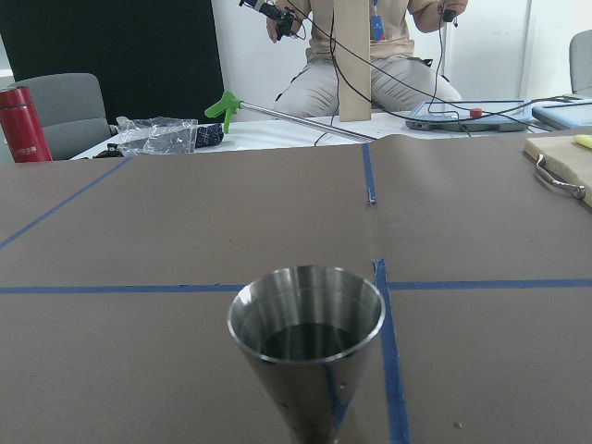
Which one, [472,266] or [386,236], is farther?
[386,236]

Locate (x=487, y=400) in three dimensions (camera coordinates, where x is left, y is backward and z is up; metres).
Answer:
(-0.104, -0.233, -0.096)

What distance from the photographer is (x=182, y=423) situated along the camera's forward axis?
0.239 meters

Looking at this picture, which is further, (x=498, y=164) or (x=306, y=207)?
(x=498, y=164)

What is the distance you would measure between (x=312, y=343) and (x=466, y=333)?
166 mm

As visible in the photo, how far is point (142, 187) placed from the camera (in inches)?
23.78

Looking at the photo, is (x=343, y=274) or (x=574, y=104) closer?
(x=343, y=274)

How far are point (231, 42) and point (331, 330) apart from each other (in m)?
2.511

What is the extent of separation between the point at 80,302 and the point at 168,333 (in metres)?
0.099

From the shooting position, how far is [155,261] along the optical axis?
1.346 ft

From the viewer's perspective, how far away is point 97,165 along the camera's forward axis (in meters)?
0.728

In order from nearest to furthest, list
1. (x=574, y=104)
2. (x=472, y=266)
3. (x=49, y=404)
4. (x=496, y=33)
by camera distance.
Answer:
(x=49, y=404) < (x=472, y=266) < (x=574, y=104) < (x=496, y=33)

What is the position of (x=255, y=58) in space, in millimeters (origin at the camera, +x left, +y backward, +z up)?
(230, -2433, 937)

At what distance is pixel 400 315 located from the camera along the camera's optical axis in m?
0.304

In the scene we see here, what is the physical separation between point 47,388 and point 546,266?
1.213 feet

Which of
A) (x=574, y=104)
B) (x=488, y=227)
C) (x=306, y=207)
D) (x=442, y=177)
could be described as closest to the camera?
(x=488, y=227)

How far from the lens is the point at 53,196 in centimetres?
60.7

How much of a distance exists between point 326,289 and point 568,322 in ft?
0.706

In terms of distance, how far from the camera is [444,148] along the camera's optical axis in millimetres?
635

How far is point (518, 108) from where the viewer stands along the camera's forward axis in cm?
109.8

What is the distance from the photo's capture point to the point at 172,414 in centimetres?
24.5

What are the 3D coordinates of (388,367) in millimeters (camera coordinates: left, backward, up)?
(-56, -261, -87)

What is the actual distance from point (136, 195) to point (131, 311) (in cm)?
27.5
